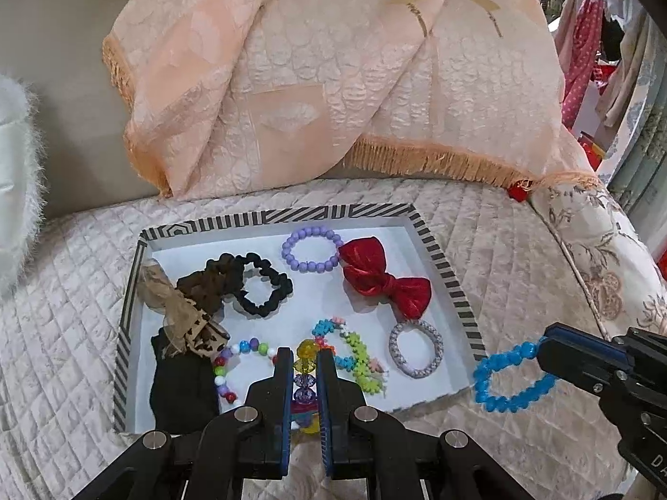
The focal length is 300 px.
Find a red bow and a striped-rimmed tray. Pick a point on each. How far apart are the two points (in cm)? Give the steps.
Red bow: at (366, 274), depth ≈ 27.5 cm
Striped-rimmed tray: at (185, 246), depth ≈ 32.8 cm
Gap across the image ≈ 20.2 cm
Depth gap = 32.8 - 27.5 = 5.3 cm
Straight-line distance = sqrt(gap across the image^2 + depth gap^2) = sqrt(20.2^2 + 5.3^2) = 20.9 cm
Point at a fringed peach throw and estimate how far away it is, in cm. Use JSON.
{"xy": [248, 82], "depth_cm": 29.6}
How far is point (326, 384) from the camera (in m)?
0.09
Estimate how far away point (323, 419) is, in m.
0.08
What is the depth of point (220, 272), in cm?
28.7
